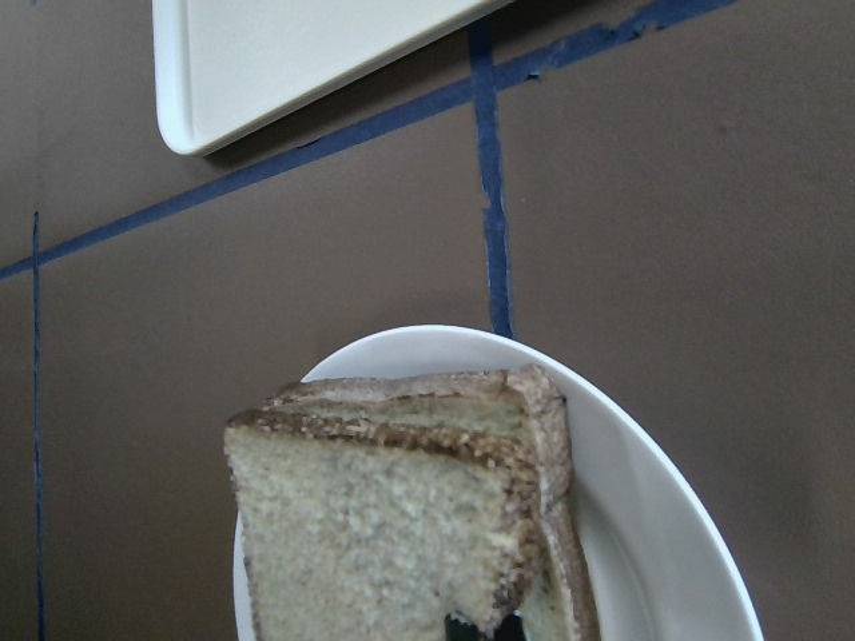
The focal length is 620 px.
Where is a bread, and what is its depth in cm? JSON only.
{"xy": [476, 440], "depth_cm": 14.5}
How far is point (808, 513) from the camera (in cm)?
16.5
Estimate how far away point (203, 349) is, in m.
0.333
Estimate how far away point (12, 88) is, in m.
0.511
